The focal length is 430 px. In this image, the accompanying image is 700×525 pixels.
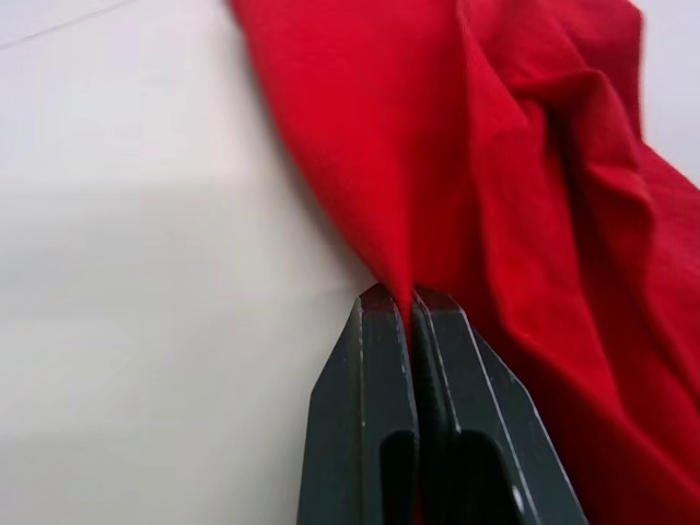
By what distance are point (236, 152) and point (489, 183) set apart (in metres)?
0.068

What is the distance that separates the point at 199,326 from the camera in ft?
0.308

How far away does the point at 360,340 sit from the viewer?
0.225 ft

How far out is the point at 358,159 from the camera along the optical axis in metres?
0.100

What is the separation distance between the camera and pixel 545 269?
0.095 meters

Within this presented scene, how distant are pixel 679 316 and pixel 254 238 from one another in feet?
0.319

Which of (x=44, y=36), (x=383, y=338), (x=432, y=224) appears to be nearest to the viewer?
(x=383, y=338)

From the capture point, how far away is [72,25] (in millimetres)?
142

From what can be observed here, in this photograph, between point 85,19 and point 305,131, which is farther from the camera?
point 85,19

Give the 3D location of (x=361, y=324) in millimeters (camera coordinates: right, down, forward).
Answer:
(2, 10, 71)

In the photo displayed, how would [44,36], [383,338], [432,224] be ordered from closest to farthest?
[383,338], [432,224], [44,36]

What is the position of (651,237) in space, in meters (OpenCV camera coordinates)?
(0.071, -0.006, 0.101)

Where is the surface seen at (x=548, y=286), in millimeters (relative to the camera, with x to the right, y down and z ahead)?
(43, 5, 93)

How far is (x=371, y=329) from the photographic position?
0.070 m

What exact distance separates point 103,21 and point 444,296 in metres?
0.149

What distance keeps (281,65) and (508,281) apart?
8.1cm

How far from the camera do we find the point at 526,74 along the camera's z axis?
123 mm

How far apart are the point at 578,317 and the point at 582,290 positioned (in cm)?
1.1

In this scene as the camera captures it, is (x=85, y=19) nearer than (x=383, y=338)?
No

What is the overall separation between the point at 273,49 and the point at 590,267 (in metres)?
0.100

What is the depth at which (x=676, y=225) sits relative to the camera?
10.6cm

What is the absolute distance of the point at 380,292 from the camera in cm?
8.0

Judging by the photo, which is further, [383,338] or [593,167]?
[593,167]
